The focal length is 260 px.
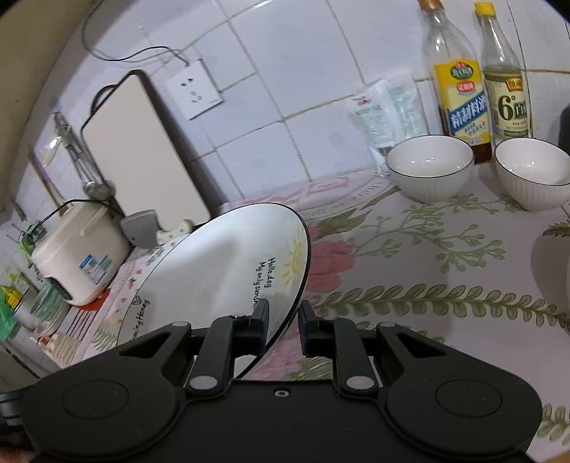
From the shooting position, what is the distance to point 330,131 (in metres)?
0.423

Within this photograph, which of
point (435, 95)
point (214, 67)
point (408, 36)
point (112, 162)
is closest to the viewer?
point (408, 36)

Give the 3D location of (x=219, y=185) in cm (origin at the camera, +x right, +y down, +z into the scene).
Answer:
(-13.6, -13.4, 55.8)

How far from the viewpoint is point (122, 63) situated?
37.5cm

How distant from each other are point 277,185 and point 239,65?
24.7 cm

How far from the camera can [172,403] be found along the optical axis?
0.154 ft

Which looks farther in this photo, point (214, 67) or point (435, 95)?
point (214, 67)

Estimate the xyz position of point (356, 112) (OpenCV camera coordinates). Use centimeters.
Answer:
(11.2, -20.3, 35.2)

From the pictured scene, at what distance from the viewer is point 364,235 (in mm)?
323

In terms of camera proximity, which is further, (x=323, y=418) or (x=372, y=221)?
(x=372, y=221)

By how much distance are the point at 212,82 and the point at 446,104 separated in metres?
0.383

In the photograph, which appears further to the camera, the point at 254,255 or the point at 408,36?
the point at 408,36

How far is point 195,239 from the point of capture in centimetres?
25.8

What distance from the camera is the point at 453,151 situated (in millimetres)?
291

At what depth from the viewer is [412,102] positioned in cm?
32.4

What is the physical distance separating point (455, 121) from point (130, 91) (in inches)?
22.85

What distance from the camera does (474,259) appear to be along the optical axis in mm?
221

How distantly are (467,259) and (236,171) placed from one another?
0.445 metres

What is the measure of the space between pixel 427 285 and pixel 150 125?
534 mm

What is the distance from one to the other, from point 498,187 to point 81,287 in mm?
858

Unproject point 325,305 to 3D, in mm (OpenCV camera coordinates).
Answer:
(46, 61, 272)

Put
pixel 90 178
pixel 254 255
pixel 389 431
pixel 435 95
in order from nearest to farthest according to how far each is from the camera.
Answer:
pixel 389 431 < pixel 254 255 < pixel 435 95 < pixel 90 178

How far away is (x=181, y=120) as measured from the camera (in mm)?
461
